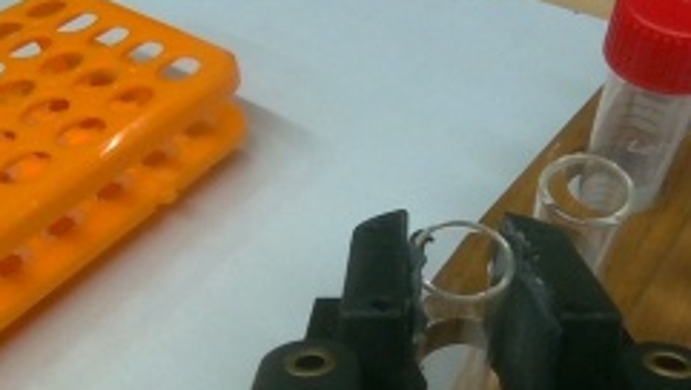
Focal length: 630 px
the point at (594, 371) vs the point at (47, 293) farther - the point at (47, 293)
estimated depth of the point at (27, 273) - 220 millimeters
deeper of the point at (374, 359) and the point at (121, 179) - the point at (121, 179)
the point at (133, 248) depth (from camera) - 252 millimeters
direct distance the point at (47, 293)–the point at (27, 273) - 9 millimeters
